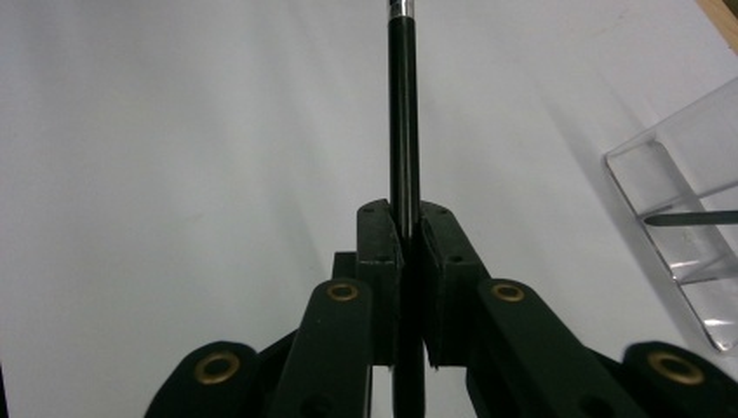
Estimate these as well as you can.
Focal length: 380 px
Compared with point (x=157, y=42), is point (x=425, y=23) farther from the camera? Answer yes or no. Yes.
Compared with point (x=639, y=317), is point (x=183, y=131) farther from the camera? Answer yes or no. No.
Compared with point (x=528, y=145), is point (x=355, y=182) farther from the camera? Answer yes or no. No.
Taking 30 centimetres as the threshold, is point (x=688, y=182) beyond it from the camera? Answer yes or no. No.
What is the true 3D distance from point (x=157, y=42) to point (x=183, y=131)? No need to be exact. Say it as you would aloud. Five centimetres.
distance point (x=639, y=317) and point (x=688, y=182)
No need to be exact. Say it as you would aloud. Eight centimetres.
